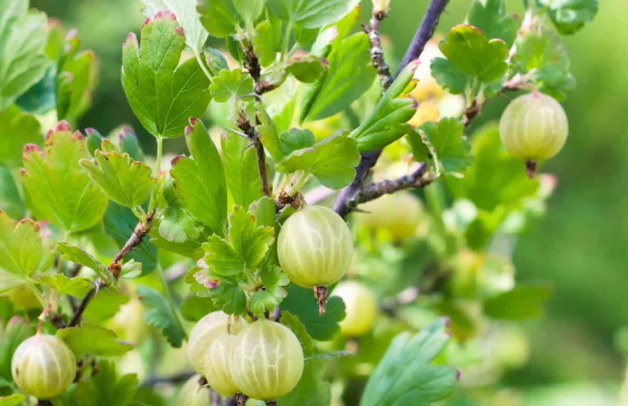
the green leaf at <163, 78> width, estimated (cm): 2
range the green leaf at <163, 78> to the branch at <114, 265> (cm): 5
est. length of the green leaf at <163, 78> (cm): 3
